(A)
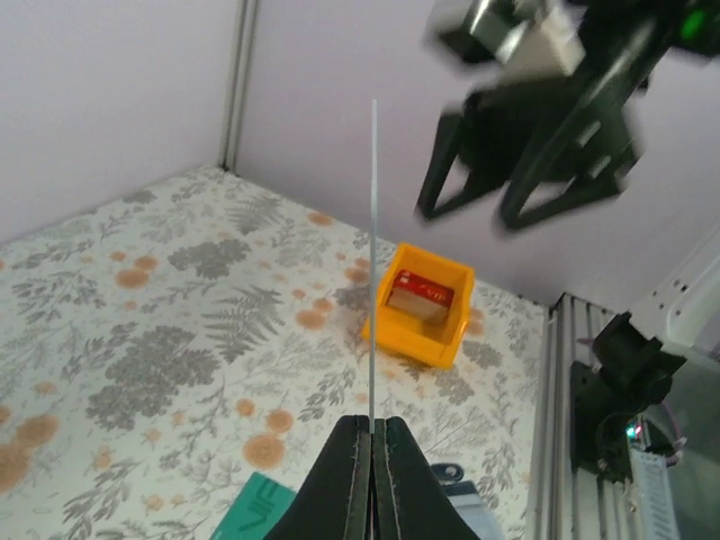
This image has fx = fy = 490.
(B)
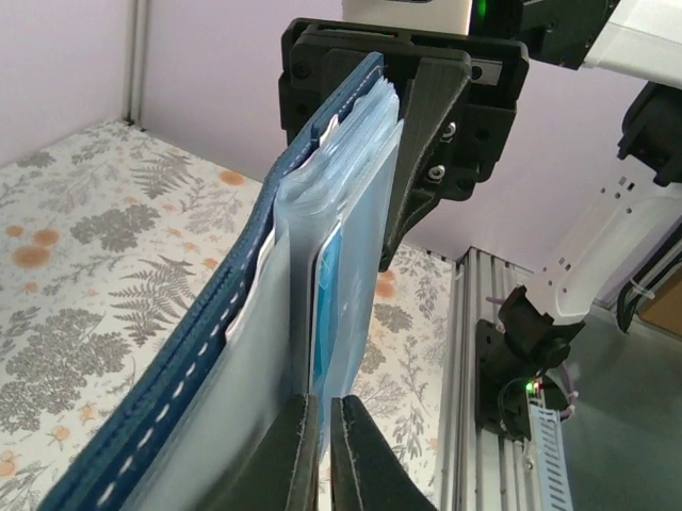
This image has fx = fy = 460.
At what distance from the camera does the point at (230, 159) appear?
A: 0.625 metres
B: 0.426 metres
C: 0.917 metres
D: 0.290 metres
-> C
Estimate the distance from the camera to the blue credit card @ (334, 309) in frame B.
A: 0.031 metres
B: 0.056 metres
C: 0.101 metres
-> C
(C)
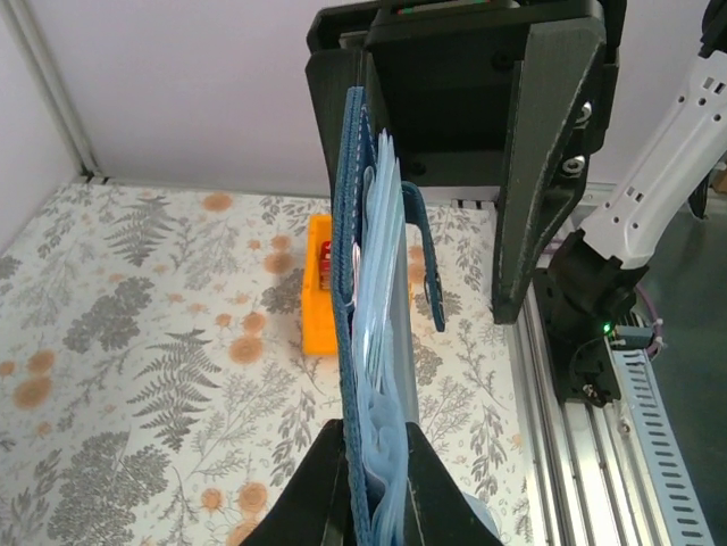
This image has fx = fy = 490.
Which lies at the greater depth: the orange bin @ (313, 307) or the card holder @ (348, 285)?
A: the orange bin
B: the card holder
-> A
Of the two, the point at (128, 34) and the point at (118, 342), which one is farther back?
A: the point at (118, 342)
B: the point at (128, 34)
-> B
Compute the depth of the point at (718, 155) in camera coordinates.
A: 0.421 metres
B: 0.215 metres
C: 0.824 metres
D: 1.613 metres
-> A
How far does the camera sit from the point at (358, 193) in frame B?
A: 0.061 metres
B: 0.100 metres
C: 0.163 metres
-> B
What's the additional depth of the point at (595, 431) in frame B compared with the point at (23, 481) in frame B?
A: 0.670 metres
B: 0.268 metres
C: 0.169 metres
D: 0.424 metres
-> B
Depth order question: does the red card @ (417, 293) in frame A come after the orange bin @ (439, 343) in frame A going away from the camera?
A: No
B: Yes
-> B
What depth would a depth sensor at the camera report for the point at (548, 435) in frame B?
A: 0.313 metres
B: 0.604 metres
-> B
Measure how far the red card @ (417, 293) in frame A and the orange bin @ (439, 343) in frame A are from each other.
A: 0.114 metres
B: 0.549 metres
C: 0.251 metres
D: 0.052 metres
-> A
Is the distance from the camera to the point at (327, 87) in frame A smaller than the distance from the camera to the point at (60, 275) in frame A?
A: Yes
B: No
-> B
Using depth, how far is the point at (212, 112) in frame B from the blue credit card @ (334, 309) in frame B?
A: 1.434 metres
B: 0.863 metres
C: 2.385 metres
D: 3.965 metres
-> B
